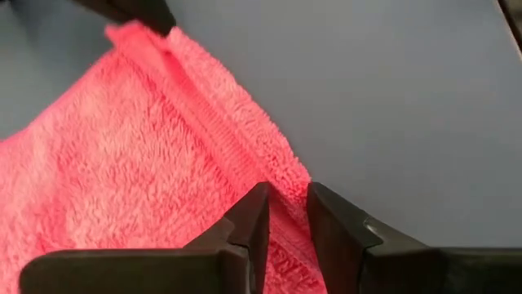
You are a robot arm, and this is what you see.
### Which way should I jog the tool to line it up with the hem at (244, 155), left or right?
Should be left.

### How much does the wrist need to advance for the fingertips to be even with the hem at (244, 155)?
The hem at (244, 155): 1.7 cm.

